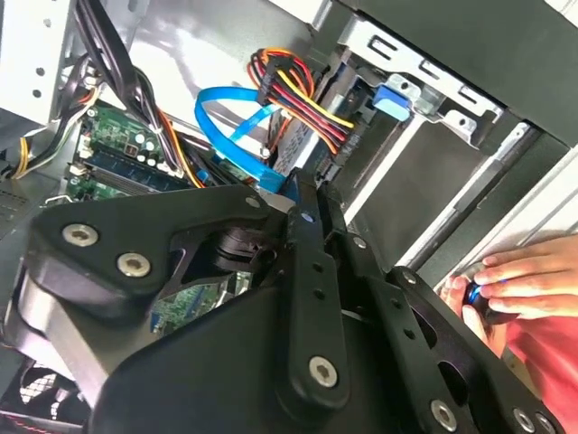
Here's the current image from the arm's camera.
Query: Quick sanity check: the spot at (113, 57) more than 10 cm out from the camera? Reply YES or NO.
Result: YES
Query: please estimate depth for the spot at (556, 57)
Tell me briefly.
Result: Looks like 14.5 cm.
Query: the spot at (442, 251) vs the spot at (321, 205), which is further away
Answer in a sentence.
Result: The spot at (442, 251) sits farther back.
Query: Could you estimate how far the spot at (319, 92) is from the camera? Tell me briefly.
Result: Estimated at 21.6 cm.
Query: the depth at the spot at (293, 99)? Answer in a sentence.
Result: It's roughly 17.0 cm from the lens.
Query: Report the depth value at the spot at (515, 64). Answer in a sentence.
Result: The camera is 14.5 cm from the spot at (515, 64).
